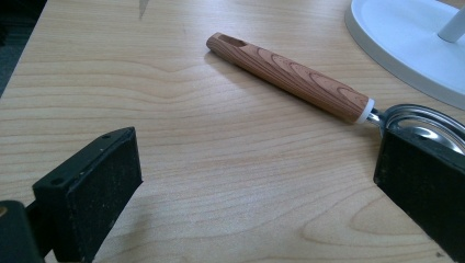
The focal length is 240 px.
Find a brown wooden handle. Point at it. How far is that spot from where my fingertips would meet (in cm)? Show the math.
Where the fingertips would meet: pixel (253, 135), depth ≈ 11.2 cm
Brown wooden handle: pixel (303, 81), depth ≈ 15.5 cm
Forward = object depth - fingertip depth = 15.5 - 11.2 = 4.3 cm
Right of the fingertips ≈ 3.6 cm
Down from the fingertips ≈ -3.4 cm
Distance = sqrt(forward^2 + right^2 + down^2) = sqrt(4.3^2 + 3.6^2 + (-3.4)^2) = 6.6 cm
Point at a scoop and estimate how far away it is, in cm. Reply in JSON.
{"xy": [416, 118], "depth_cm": 15.9}
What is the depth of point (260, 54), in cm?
16.4
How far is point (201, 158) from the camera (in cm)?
12.7
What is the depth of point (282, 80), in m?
0.160
